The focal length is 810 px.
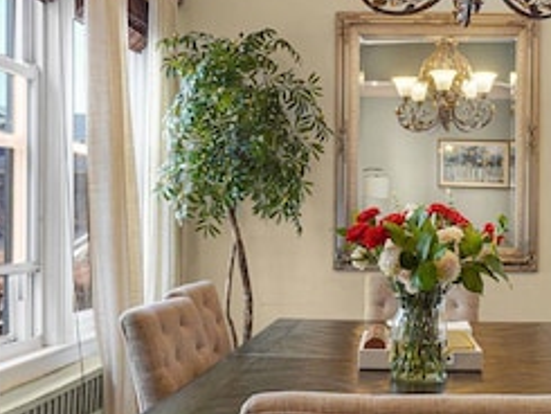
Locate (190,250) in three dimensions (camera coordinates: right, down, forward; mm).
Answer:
(-394, 214, 4039)

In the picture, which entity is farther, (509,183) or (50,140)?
(509,183)

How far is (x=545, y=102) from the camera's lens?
3708 mm

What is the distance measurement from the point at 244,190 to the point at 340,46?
38.4 inches

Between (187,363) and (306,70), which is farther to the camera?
(306,70)

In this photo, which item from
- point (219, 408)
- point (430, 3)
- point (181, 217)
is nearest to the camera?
point (219, 408)

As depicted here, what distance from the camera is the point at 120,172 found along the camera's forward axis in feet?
10.1

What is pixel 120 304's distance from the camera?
304cm

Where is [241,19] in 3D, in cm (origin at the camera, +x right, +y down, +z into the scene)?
(-15, -90, 400)

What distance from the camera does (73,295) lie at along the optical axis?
9.92 ft

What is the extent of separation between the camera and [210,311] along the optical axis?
2.58m

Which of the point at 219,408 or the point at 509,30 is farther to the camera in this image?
the point at 509,30

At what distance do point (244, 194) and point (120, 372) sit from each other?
0.84 metres

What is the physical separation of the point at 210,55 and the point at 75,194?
2.58 ft

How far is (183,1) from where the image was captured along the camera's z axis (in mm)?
4047

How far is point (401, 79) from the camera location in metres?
3.81

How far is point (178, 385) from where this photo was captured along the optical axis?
211cm

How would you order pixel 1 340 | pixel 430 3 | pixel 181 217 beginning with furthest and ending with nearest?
pixel 181 217, pixel 1 340, pixel 430 3

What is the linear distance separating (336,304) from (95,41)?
64.5 inches

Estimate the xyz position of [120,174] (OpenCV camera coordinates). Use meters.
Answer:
(-0.54, -0.12, 3.07)

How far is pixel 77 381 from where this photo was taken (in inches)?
114

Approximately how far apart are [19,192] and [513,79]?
2.20 m

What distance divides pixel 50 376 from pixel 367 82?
1.94 metres
